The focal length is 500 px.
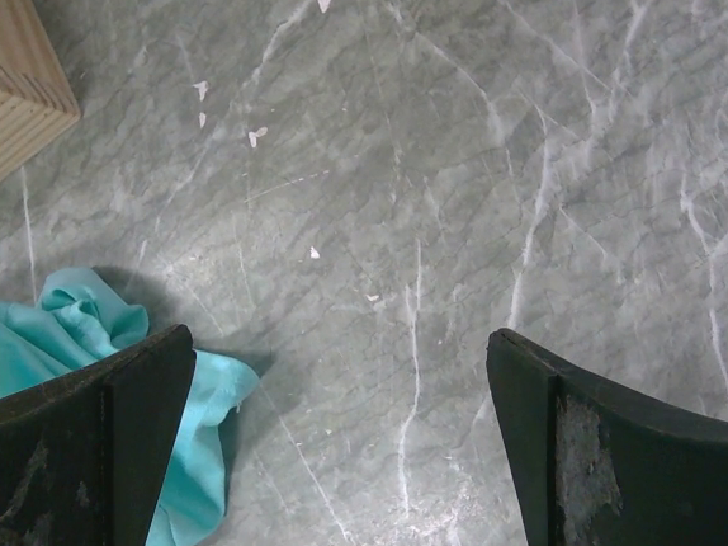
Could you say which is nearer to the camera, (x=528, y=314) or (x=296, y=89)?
(x=528, y=314)

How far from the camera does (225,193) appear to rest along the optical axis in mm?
258

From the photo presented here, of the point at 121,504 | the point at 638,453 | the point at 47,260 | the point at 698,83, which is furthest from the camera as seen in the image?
the point at 47,260

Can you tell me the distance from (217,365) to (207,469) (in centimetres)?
6.3

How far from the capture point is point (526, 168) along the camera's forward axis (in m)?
0.218

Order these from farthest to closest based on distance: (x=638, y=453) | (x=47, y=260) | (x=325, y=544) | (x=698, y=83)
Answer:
(x=47, y=260), (x=325, y=544), (x=698, y=83), (x=638, y=453)

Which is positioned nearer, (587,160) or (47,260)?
(587,160)

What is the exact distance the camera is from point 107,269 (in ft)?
0.920

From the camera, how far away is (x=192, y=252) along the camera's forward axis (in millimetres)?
265

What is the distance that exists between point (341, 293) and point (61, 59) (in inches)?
8.54

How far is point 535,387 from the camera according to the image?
0.107 meters

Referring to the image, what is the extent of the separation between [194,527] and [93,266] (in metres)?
0.154

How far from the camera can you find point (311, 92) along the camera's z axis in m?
0.244

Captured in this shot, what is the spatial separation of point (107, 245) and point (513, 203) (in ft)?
0.722

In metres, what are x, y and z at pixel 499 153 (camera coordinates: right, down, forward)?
(0.060, -0.053, 0.221)

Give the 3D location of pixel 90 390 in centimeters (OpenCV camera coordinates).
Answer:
(-5.1, 2.2, 9.1)

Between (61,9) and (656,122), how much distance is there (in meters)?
0.318

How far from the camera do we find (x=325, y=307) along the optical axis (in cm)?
24.5

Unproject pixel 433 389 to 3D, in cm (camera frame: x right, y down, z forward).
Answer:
(3.2, 5.4, 23.2)

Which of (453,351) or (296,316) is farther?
(296,316)

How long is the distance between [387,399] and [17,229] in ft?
0.808

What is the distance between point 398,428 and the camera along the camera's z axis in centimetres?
23.7

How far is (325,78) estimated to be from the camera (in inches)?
9.53
